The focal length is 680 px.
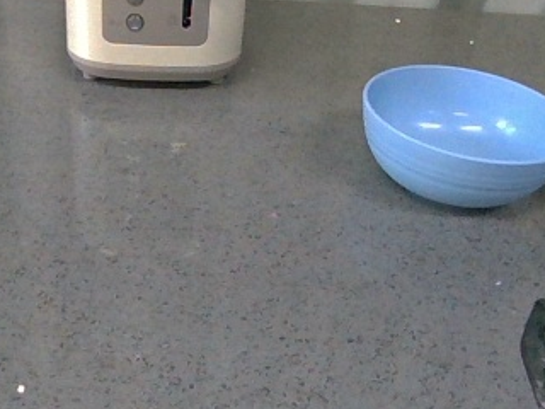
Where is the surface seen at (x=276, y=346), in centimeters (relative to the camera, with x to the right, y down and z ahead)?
(0.1, 7.1, 34.9)

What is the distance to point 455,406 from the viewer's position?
333mm

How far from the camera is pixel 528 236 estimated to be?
45.8cm

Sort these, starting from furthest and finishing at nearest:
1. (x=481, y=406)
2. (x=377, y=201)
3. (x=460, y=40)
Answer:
(x=460, y=40), (x=377, y=201), (x=481, y=406)

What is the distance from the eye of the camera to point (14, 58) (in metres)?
0.61

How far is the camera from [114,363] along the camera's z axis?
324mm

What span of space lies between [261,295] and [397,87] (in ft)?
0.70

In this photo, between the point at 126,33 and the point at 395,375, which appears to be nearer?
the point at 395,375

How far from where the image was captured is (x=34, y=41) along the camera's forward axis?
2.126 feet

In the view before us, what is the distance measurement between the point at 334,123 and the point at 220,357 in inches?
10.80

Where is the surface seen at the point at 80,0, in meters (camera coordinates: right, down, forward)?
(-0.152, -0.162, 0.520)

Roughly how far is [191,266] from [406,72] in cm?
23.0

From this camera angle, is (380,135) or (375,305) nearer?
(375,305)

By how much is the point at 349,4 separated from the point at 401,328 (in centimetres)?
55.0

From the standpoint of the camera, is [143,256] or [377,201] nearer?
[143,256]

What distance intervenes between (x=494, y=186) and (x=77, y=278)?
0.839 ft

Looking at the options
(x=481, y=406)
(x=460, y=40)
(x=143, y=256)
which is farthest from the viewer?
(x=460, y=40)

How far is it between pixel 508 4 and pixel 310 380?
2.150 ft

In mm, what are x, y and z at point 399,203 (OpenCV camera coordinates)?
(83, -1, 473)

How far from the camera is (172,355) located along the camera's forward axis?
334mm

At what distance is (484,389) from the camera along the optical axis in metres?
0.34

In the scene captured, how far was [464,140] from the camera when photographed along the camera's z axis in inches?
20.73

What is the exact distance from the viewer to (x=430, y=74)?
52.3 cm
